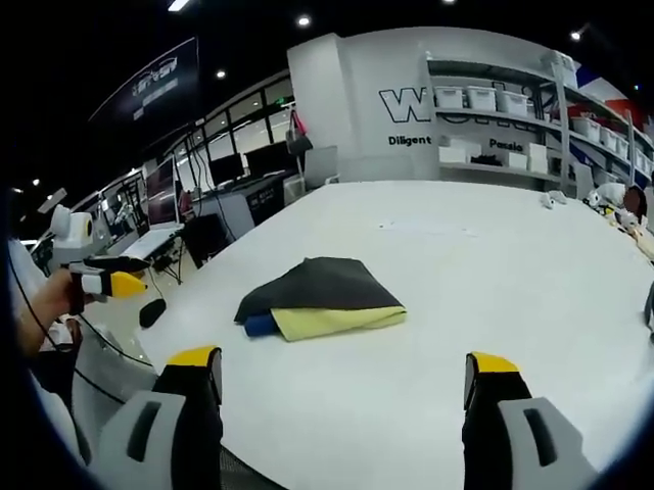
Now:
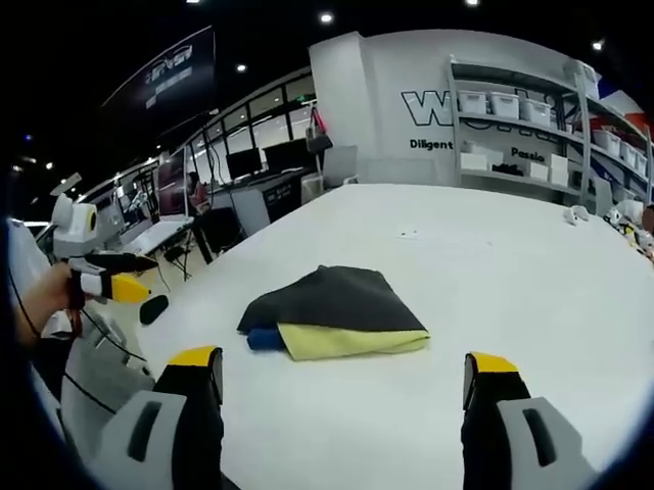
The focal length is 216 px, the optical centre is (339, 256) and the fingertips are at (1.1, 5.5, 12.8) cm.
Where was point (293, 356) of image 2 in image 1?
[287, 338]
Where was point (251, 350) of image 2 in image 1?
[248, 337]
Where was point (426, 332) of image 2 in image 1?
[403, 307]
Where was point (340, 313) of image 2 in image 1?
[326, 296]
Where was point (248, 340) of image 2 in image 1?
[245, 328]
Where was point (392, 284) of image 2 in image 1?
[371, 269]
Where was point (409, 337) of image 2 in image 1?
[387, 312]
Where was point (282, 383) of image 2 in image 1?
[278, 363]
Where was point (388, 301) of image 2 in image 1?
[367, 283]
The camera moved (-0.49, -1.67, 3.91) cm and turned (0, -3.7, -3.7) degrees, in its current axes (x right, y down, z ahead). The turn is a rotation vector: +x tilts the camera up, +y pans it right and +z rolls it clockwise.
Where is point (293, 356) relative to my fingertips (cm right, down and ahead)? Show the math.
Same point in image 1: (287, 338)
Lens distortion: too large to triangulate
Depth by eye ≈ 25.9 cm
Right of the camera ≈ -6.0 cm
Down from the camera ≈ 13.4 cm
From the fingertips = (right, down, depth) − fingertips = (-6.0, 13.4, 25.9) − (1.1, 5.5, 12.8) = (-7.1, 7.9, 13.1) cm
Is that point where the fingertips would close? no
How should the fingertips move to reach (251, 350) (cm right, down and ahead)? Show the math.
Same point in image 1: (248, 337)
Lens distortion: too large to triangulate
Depth by eye ≈ 28.0 cm
Right of the camera ≈ -13.0 cm
Down from the camera ≈ 14.1 cm
From the fingertips = (right, down, depth) − fingertips = (-13.0, 14.1, 28.0) − (1.1, 5.5, 12.8) = (-14.1, 8.6, 15.2) cm
Is that point where the fingertips would close? no
